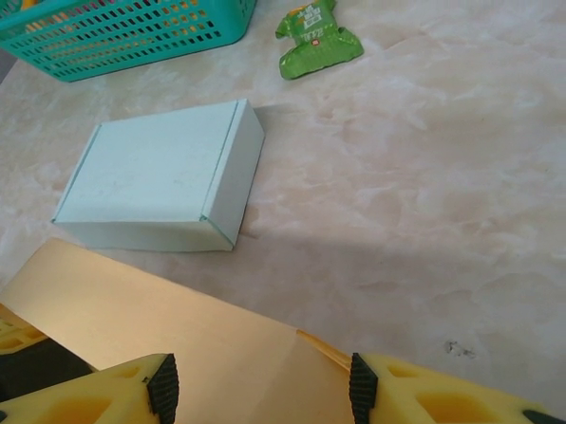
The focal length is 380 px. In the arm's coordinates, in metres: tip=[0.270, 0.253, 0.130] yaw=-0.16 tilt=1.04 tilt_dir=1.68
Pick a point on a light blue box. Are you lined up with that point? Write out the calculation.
Light blue box: pixel (160, 182)
Going straight down, the gripper lands at: (300, 386)
Gap right in the picture ≈ -0.112 m
Gap up in the picture ≈ 0.146 m
Picture right, in the arm's axes = (cos(yaw), sin(yaw)) = (cos(-0.16), sin(-0.16)) = (0.987, -0.159)
Picture up, in the arm's axes = (-sin(yaw), cos(yaw)) = (0.159, 0.987)
Move = gap right × picture right + gap up × picture up = -0.112 × (0.987, -0.159) + 0.146 × (0.159, 0.987) = (-0.087, 0.162) m
New position = tip + move = (0.270, 0.253) + (-0.087, 0.162) = (0.183, 0.415) m
Distance to move = √((-0.087)² + 0.162²) = 0.184 m
Lined up (within 0.02 m)? 0.184 ≥ 0.02, so no
